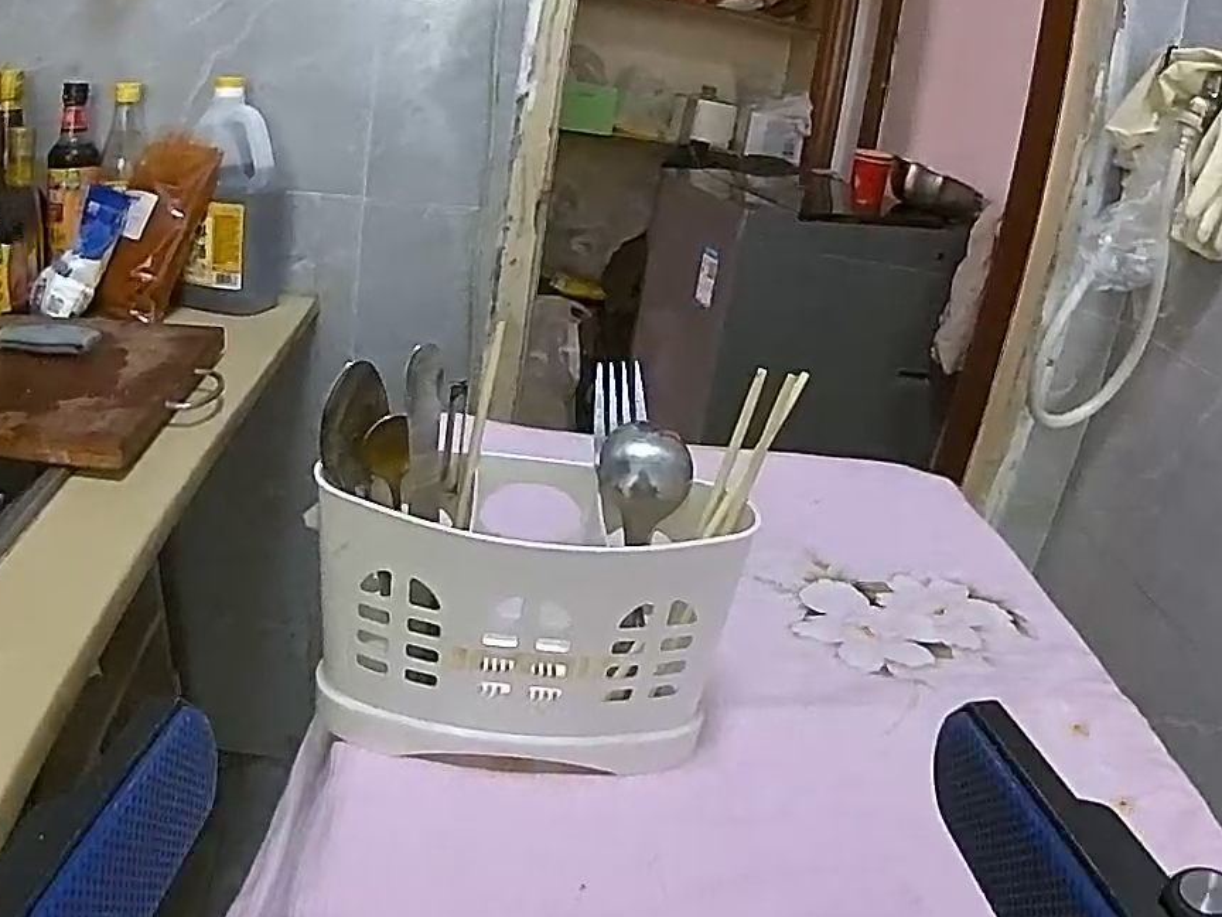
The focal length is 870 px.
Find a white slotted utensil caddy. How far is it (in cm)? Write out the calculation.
Location: (460, 644)
Opposite edges: (322, 592), (722, 628)
Size in pixels = sqrt((722 - 322)^2 + (628 - 592)^2) = 402 px
Real size ≈ 17.4 cm
Distance = focal length * real size / size in pixels = 870 * 17.4 / 402 = 37.7 cm
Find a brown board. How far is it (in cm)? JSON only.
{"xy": [91, 413], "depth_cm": 55.5}
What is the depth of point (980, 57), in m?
1.472
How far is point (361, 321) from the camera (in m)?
0.991
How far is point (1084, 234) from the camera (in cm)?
100.0
